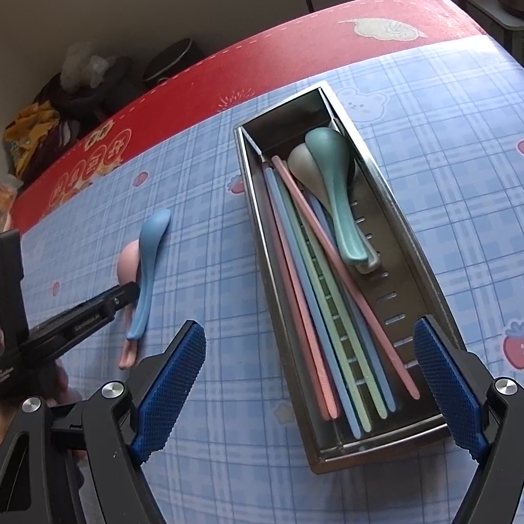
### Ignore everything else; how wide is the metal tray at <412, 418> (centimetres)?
The metal tray at <412, 418> has a width of 9 cm.

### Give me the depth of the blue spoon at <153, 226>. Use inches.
In this image, the depth of the blue spoon at <153, 226> is roughly 12 in.

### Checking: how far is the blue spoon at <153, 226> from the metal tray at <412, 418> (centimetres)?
Between the blue spoon at <153, 226> and the metal tray at <412, 418>, the distance is 29 cm.

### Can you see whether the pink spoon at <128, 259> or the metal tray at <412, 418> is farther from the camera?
In terms of distance to the camera, between the pink spoon at <128, 259> and the metal tray at <412, 418> the larger belongs to the pink spoon.

